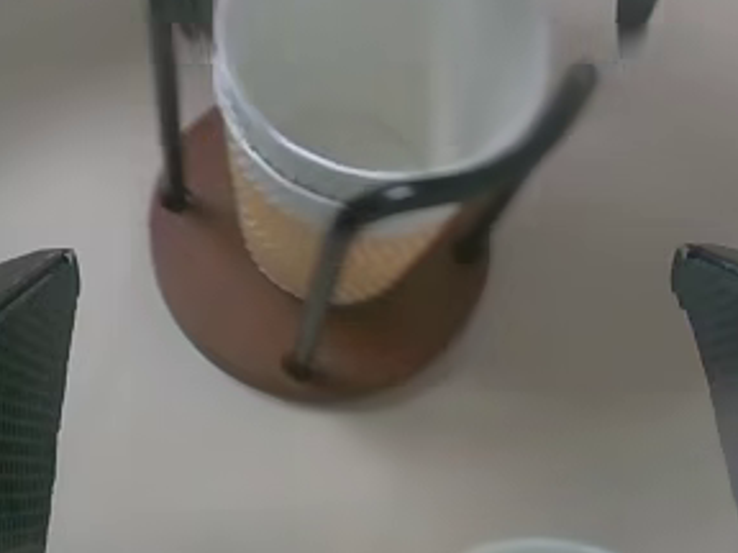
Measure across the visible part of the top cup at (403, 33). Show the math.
True size ≈ 7.7 cm
Endpoints: (216, 84), (531, 0)
Apparent size = √((531 - 216)² + (84 - 0)²) = 326 px
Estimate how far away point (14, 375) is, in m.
0.08
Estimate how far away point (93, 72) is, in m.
0.34
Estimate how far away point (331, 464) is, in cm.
28.7
